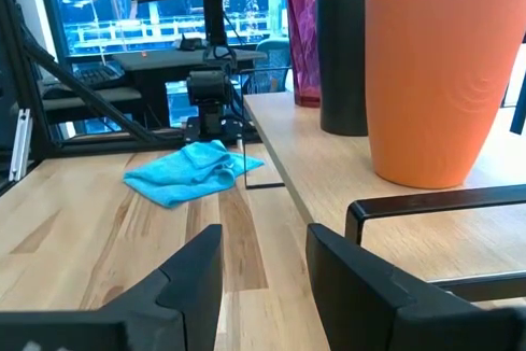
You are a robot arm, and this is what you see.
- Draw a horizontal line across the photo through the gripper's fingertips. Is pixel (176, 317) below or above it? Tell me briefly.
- Pixel (176, 317) appears below the gripper's fingertips in the photo.
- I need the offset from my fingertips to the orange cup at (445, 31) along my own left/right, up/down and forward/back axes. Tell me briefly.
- Looks like 8 centimetres right, 6 centimetres up and 8 centimetres forward.
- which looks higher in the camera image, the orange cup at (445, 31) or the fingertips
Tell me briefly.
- In the camera image, the orange cup at (445, 31) appears higher than the fingertips.
